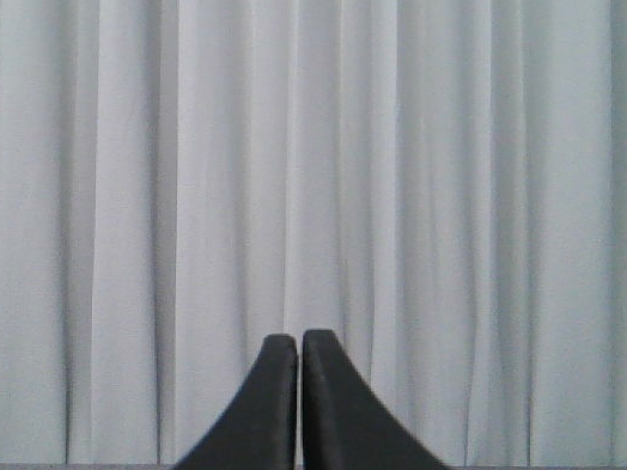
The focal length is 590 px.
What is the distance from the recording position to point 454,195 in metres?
0.792

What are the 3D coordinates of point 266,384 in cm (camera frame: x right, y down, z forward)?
(-0.8, 2.3, 9.3)

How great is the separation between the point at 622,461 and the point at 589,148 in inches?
16.32

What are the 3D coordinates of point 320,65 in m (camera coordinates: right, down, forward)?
(0.008, -0.225, 0.778)

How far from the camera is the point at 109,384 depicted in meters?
0.789

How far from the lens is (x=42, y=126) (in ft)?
2.554

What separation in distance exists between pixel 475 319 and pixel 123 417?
0.485 metres

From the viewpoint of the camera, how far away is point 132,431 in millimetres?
795

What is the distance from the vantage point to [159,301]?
0.805 m

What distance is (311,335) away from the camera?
112 millimetres

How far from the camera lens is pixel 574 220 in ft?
2.576

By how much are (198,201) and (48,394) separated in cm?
32.8

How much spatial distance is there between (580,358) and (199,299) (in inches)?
19.87

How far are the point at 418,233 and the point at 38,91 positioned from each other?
1.767ft

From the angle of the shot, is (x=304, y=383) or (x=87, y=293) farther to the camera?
(x=87, y=293)

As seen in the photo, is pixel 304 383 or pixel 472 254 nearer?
pixel 304 383

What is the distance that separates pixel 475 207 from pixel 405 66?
207 mm

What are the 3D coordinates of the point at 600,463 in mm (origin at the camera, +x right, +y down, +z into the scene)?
(375, 300, 804)

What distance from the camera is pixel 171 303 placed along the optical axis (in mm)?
799

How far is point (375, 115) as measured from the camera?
2.544ft
